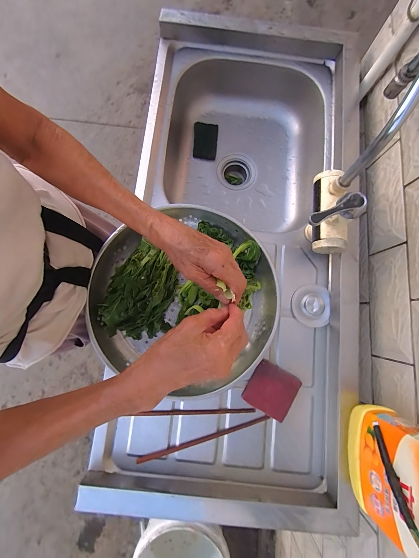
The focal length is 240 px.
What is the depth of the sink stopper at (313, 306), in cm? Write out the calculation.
Endpoints: (310, 284), (310, 327)
Actual size ≈ 8.5 cm
Apparent size = 327 − 284 = 43 px
Distance from the camera = focal length × actual size ÷ apparent size = 240 × 8.5 ÷ 43 = 47.4 cm
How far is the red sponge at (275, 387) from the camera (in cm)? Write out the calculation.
Endpoints: (250, 378), (293, 402)
Actual size ≈ 9.4 cm
Apparent size = √((293 − 250)² + (402 − 378)²) = 49 px
Distance from the camera = focal length × actual size ÷ apparent size = 240 × 9.4 ÷ 49 = 46.0 cm
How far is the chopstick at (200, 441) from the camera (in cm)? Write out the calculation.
Endpoints: (135, 462), (269, 418)
Actual size ≈ 25.6 cm
Apparent size = √((269 − 135)² + (462 − 418)²) = 141 px
Distance from the camera = focal length × actual size ÷ apparent size = 240 × 25.6 ÷ 141 = 43.6 cm
